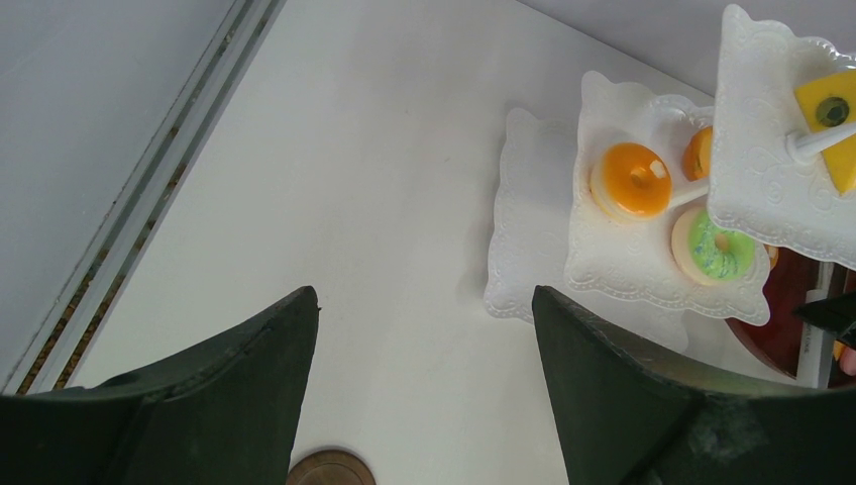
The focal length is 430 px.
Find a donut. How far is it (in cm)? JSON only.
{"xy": [712, 250], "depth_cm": 35.4}
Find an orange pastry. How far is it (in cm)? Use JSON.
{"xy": [697, 156], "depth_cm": 36.6}
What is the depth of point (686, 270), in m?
0.367
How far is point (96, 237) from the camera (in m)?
0.440
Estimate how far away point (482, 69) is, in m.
0.531
